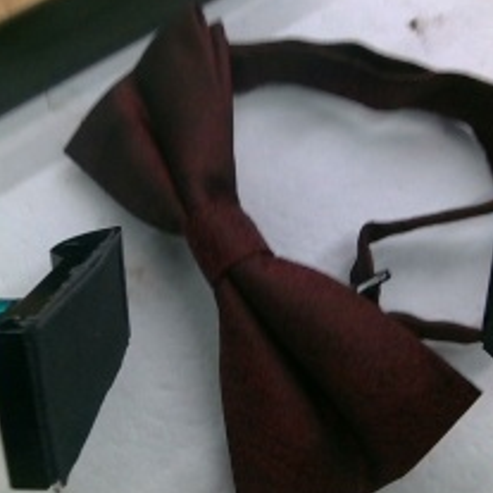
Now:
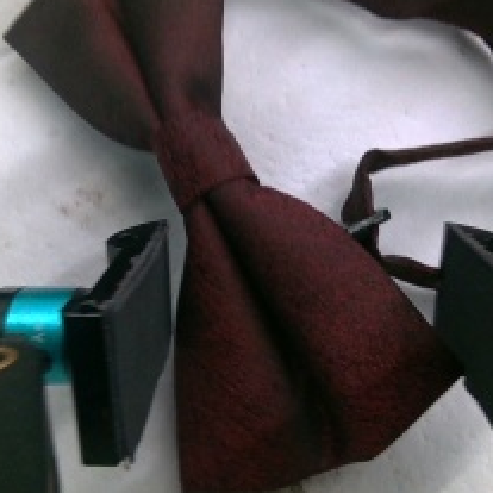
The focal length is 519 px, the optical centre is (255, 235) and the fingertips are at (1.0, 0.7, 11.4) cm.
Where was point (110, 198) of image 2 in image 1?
[149, 274]
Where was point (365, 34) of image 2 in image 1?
[361, 124]
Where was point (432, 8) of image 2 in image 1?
[416, 99]
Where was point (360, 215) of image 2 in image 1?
[364, 277]
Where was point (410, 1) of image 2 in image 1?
[397, 95]
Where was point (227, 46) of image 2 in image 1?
[240, 144]
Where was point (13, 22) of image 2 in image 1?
[70, 137]
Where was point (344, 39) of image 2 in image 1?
[342, 129]
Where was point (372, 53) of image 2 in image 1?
[368, 139]
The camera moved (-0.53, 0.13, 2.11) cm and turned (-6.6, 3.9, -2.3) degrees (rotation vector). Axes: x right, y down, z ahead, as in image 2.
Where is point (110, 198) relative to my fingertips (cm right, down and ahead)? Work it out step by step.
Same point in image 1: (149, 274)
Lens distortion: small
Without the rotation = (149, 274) rotated by (6.6, -3.9, 2.3) degrees = (111, 209)
Parallax in y = 209 - 198 = 11 px
Pixels from centre = 209 - 235 = -26 px
Depth = (focal length * move down - pixels from centre * move ahead) / parallax = (519 * 0.13 - (-26) * 2.11) / 11 = (67.47 - (-54.86)) / 11 = 122.33 / 11 = 11.1 cm
Right of the camera = (x - centre x) * depth / focal length = (110 - 255) * 11.1 / 519 = -3.1 cm
Down from the camera = (y - centre y) * depth / focal length = (198 - 235) * 11.1 / 519 = -0.8 cm
From the fingertips = (right, down, depth) - fingertips = (-3.1, -0.8, 11.1) - (1.0, 0.7, 11.4) = (-4.1, -1.5, -0.3) cm
If I closed now, would that point be between the fingertips? maybe
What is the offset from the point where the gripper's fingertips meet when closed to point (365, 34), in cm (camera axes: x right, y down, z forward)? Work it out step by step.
Same point in image 1: (361, 124)
Lens distortion: small
Without the rotation = (361, 124) rotated by (6.6, -3.9, 2.3) degrees = (333, 65)
Parallax in x = 333 - 365 = -32 px
Pixels from centre = 333 - 255 = 78 px
Depth = (focal length * move right - pixels from centre * move ahead) / parallax = (519 * (-0.53) - 78 * 2.11) / (-32) = (-275.07 - 164.58) / (-32) = -439.65 / (-32) = 13.7 cm
Right of the camera = (x - centre x) * depth / focal length = (365 - 255) * 13.7 / 519 = 2.9 cm
Down from the camera = (y - centre y) * depth / focal length = (34 - 235) * 13.7 / 519 = -5.3 cm
From the fingertips = (right, down, depth) - fingertips = (2.9, -5.3, 13.7) - (1.0, 0.7, 11.4) = (1.9, -6.0, 2.3) cm
If I closed now, would that point be between the fingertips? no
